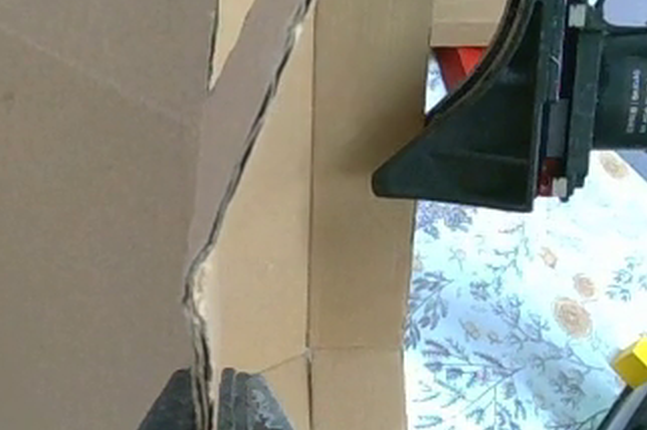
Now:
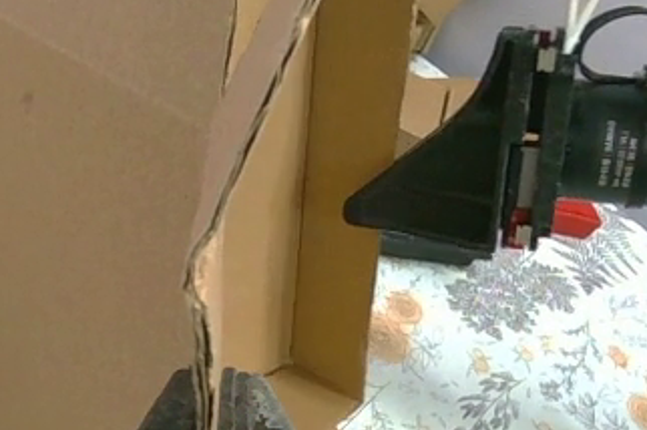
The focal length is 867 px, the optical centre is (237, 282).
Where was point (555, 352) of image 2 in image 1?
[488, 252]
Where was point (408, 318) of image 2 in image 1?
hidden
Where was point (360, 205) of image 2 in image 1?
moved
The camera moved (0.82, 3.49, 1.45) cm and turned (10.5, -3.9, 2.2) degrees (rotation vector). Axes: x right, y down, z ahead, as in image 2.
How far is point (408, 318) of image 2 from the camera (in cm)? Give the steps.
Same point in image 1: hidden, so can't triangulate
Depth ≈ 62.1 cm
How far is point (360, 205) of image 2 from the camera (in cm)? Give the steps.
Same point in image 1: it moved, so can't triangulate
Depth ≈ 42.8 cm
